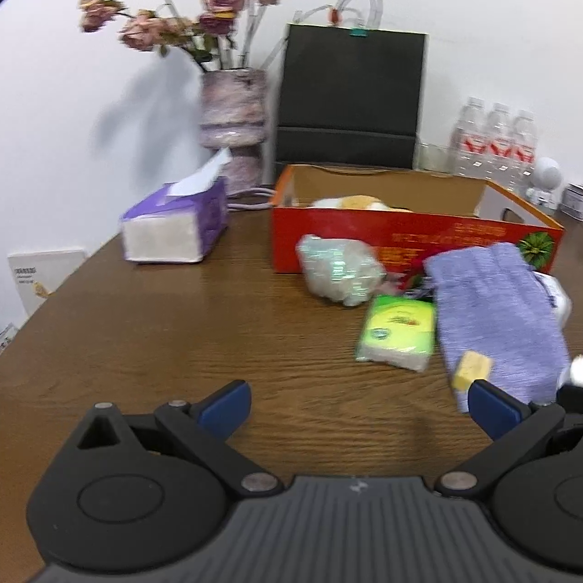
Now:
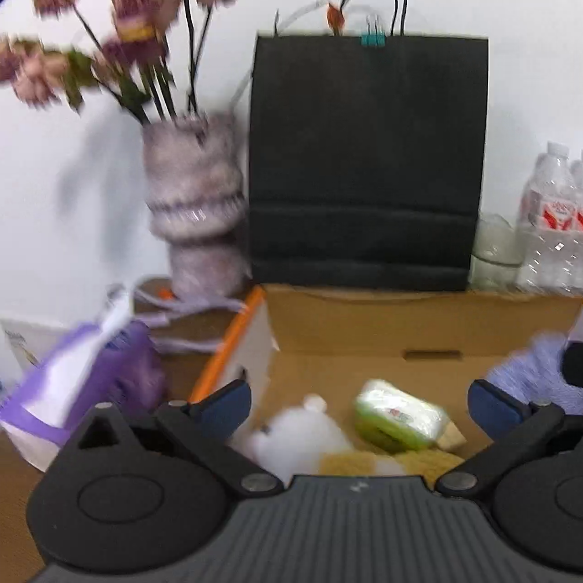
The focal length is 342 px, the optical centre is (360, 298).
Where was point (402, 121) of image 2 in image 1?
[374, 80]
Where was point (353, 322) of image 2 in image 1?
[345, 186]
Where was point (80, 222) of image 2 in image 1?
[117, 150]
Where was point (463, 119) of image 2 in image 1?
[409, 80]
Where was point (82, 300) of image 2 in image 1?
[108, 218]
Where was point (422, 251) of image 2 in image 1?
[384, 156]
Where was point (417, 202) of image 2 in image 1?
[381, 127]
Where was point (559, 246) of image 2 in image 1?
[477, 163]
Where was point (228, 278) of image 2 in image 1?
[253, 178]
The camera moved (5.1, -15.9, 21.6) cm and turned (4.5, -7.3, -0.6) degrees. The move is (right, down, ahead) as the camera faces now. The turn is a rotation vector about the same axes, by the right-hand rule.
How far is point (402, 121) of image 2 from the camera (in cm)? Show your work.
In image 1: (374, 80)
Lens distortion: too large to triangulate
Depth ≈ 31.7 cm
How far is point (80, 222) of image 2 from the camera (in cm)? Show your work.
In image 1: (117, 150)
Lens distortion: too large to triangulate
Depth ≈ 48.0 cm
